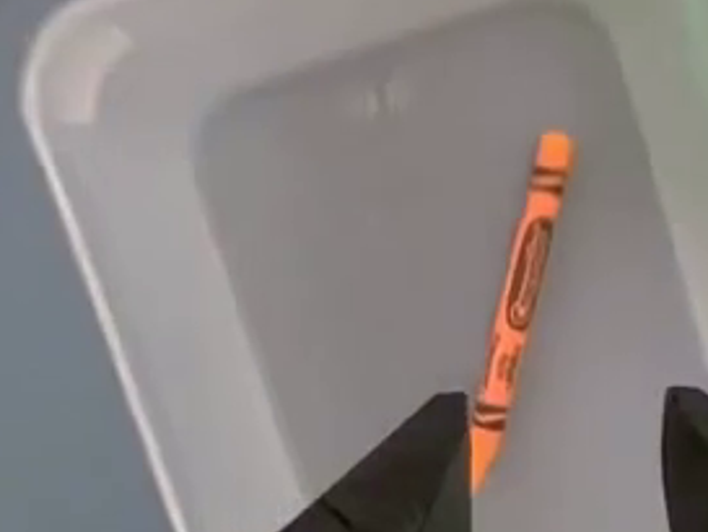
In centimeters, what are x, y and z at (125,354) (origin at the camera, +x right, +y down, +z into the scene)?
(-4.2, 1.7, 16.7)

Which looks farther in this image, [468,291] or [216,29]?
[468,291]

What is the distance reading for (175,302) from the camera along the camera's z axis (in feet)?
0.687

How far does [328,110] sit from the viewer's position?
0.710 ft

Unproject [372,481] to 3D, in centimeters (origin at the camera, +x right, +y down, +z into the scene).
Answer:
(0.2, 2.0, 7.8)

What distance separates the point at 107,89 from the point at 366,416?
3.85 inches

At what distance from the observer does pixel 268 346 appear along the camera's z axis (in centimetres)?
22.0

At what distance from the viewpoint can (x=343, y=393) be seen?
218 mm

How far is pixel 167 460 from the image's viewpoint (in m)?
0.170

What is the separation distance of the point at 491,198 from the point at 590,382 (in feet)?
0.175

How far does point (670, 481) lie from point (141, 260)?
0.432 feet

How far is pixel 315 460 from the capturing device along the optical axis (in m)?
0.219

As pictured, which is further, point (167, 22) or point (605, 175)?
point (605, 175)

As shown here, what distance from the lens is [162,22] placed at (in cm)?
17.5

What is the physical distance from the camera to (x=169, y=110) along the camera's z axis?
0.711 ft

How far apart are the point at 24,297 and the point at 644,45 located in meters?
0.167

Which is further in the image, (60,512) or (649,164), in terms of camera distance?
(60,512)

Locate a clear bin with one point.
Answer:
(123,81)
